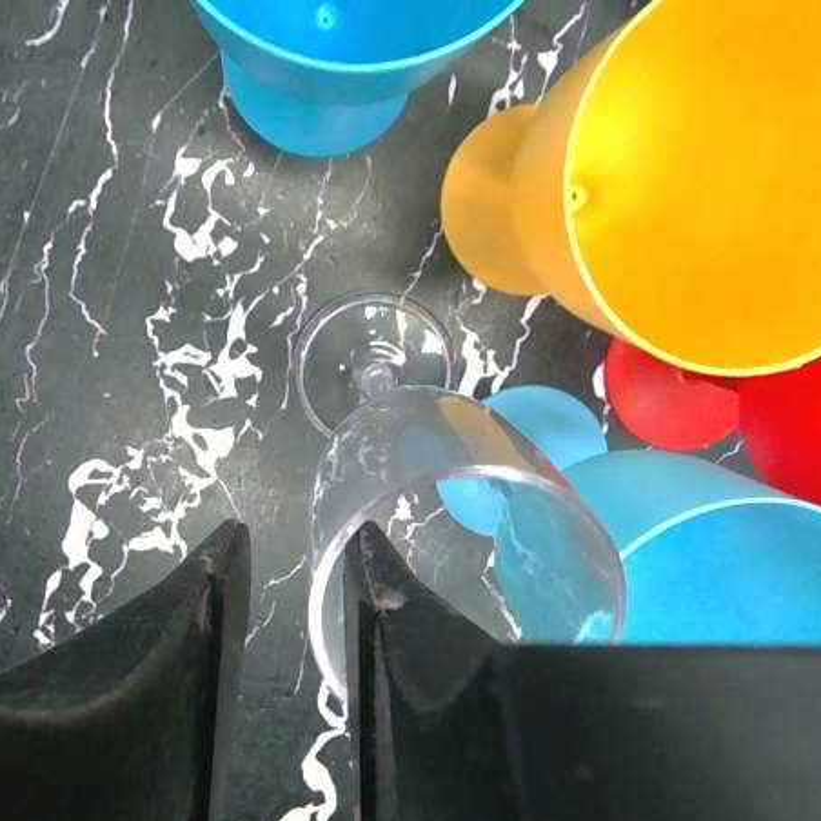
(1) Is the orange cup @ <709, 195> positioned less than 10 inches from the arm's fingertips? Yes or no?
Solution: Yes.
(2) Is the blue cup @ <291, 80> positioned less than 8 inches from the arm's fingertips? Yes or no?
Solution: Yes.
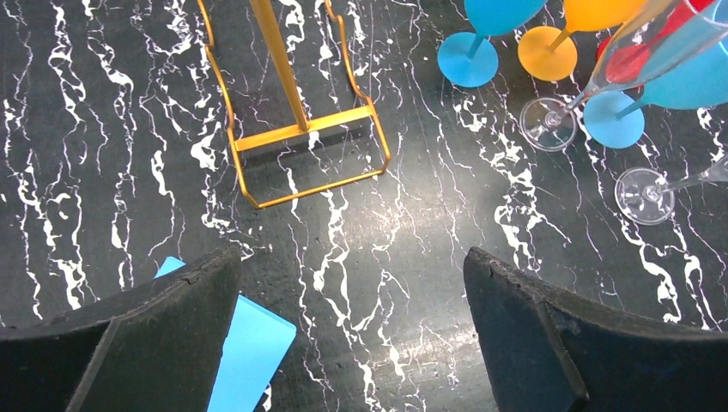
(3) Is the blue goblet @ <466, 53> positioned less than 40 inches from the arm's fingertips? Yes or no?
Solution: Yes.
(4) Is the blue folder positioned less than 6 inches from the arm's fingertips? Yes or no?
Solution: No.
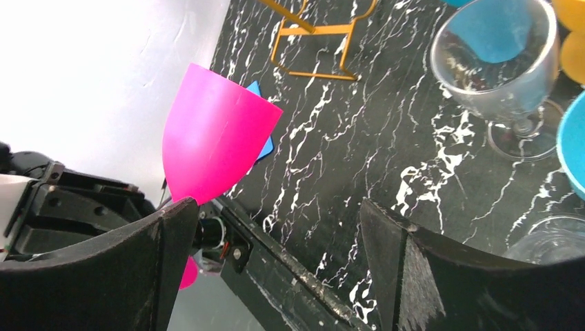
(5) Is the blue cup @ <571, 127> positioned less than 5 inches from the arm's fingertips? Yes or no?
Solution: No.
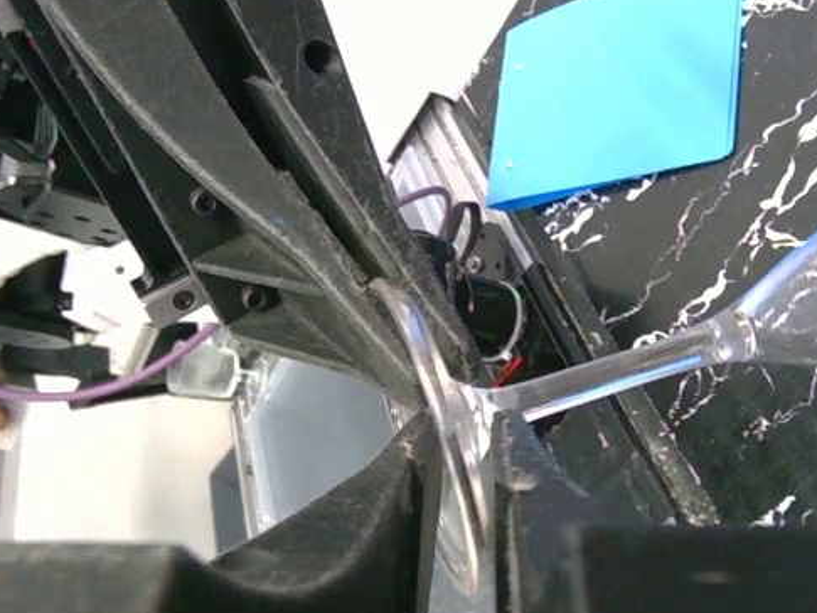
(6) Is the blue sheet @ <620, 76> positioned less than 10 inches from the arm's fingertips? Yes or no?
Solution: No.
